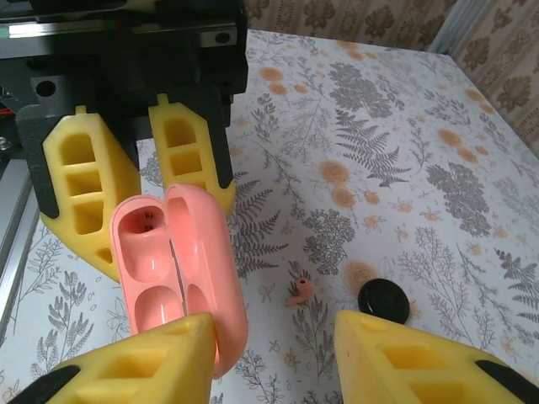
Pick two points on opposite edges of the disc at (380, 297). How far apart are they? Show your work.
Physical size ≈ 4.8 cm
Opposite edges: (360, 291), (410, 306)
Size in the image = √((410 - 360)² + (306 - 291)²) = 52 px
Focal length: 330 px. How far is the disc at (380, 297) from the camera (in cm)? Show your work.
Distance = focal length · physical size / size in the image = 330 · 4.8 / 52 = 30.5 cm
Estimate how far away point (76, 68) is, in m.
0.117
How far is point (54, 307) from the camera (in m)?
0.263
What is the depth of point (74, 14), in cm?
10.9
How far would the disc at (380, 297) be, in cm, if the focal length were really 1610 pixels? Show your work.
Distance = focal length · physical size / size in the image = 1610 · 4.8 / 52 = 148.6 cm
